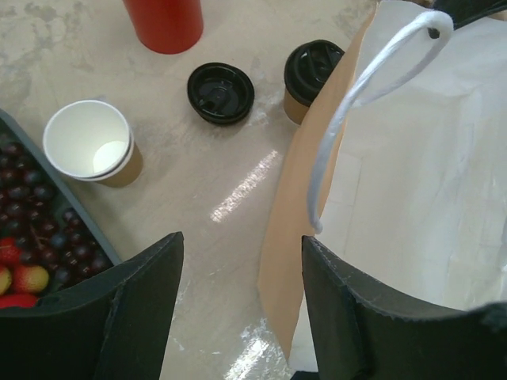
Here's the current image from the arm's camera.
Query: Determine how far the end effector tips are from the dark fruit tray at (x=11, y=132). Give it in centimetres.
Result: 39.7
Query: Operator question: is the black lid at (x=220, y=93) on the right of the gripper? (Y/N)
Result: N.
Query: Check whether the lidless tan cup at (x=89, y=144) sits less than 40 centimetres away from the jaw tips. (Y/N)
Result: Y.
Query: How far in the gripper's pointing direction does the black lid at (x=220, y=93) lie beyond the fingertips (centimetres)?
Result: 31.1
